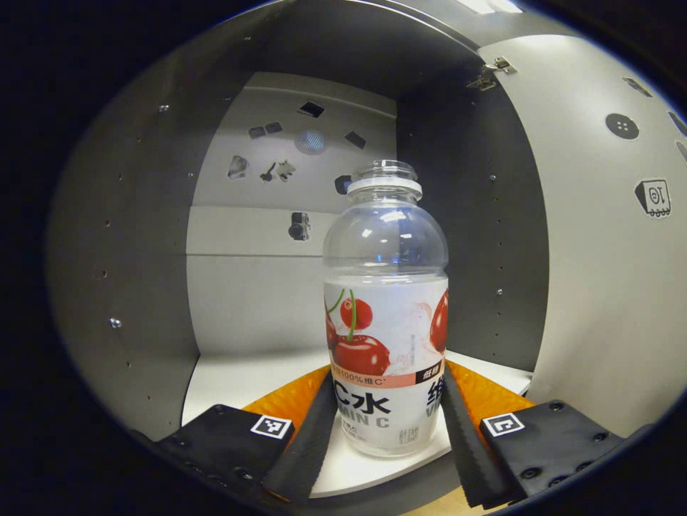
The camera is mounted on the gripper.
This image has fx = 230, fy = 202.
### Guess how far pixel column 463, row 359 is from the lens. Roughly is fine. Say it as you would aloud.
Two hundred fifty-three millimetres

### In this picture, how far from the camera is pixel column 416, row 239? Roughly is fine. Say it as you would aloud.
Ninety-five millimetres

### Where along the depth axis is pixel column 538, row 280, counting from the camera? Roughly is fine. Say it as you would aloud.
One hundred seventy-seven millimetres

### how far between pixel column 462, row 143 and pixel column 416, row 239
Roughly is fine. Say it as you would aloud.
Three hundred four millimetres

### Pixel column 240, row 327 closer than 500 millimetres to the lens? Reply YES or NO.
YES

